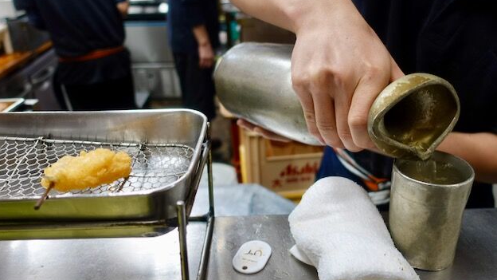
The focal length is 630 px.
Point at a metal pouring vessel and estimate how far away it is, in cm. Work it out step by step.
Pixel: (283, 114)
Edge pixels: (214, 78), (453, 124)
Span in pixels = sqrt((453 - 214)^2 + (124 - 78)^2) = 243 px
True span ≈ 23.4 cm
Depth = focal length * true span / span in pixels = 630 * 23.4 / 243 = 60.7 cm
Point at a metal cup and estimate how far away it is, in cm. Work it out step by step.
Pixel: (429, 207)
Edge pixels: (421, 268), (437, 151)
Span in pixels = sqrt((437 - 421)^2 + (268 - 151)^2) = 118 px
True span ≈ 10.1 cm
Depth = focal length * true span / span in pixels = 630 * 10.1 / 118 = 53.9 cm
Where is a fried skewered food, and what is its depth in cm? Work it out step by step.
Pixel: (87, 170)
Edge pixels: (41, 179), (130, 161)
Span in pixels = sqrt((130 - 41)^2 + (179 - 161)^2) = 91 px
True span ≈ 7.7 cm
Depth = focal length * true span / span in pixels = 630 * 7.7 / 91 = 53.3 cm
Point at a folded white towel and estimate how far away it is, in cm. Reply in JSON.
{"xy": [349, 242], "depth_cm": 52.7}
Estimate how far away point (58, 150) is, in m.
0.610
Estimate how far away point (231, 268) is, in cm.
57.8
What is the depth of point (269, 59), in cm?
64.6
